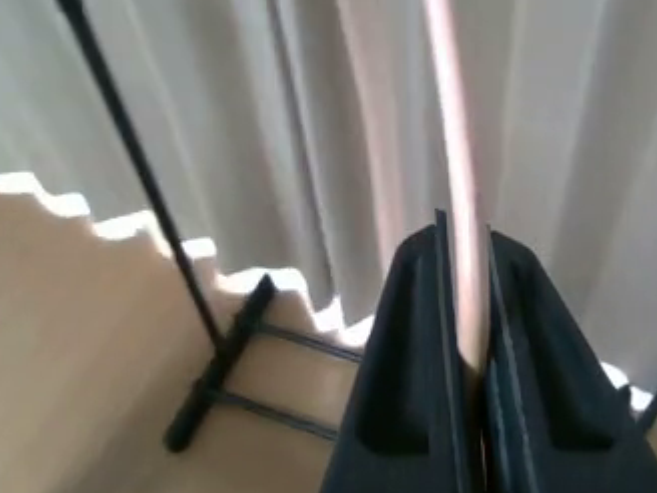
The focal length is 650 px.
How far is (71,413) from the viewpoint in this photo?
125.4cm

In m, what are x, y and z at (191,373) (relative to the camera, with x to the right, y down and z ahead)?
(-0.255, 0.243, 1.267)

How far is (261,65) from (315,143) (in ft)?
0.478

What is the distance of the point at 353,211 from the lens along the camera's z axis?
109.8 centimetres

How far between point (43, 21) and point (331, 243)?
1.871 ft

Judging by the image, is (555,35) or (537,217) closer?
(555,35)

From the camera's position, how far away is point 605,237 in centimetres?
96.1

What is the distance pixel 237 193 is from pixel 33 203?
641 millimetres

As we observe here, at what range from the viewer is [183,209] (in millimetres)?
1294

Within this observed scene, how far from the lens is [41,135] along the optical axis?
4.234ft

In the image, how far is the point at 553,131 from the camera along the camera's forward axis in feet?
2.757

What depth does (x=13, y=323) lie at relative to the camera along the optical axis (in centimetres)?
139.3

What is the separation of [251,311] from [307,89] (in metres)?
0.542

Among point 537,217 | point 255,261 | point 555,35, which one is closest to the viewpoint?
point 555,35

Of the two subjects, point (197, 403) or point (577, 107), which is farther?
point (197, 403)

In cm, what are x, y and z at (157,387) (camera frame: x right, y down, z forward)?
(-31.6, 26.7, 125.9)

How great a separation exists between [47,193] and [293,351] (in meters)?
0.644

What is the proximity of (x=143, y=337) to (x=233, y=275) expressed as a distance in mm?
213

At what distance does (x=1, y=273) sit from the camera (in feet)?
4.829

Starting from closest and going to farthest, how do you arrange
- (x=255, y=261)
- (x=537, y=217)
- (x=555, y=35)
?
1. (x=555, y=35)
2. (x=537, y=217)
3. (x=255, y=261)

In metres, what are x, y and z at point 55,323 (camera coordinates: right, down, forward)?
(-0.542, 0.158, 1.378)

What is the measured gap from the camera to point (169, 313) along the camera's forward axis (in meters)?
1.353

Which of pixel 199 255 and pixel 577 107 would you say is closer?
pixel 577 107
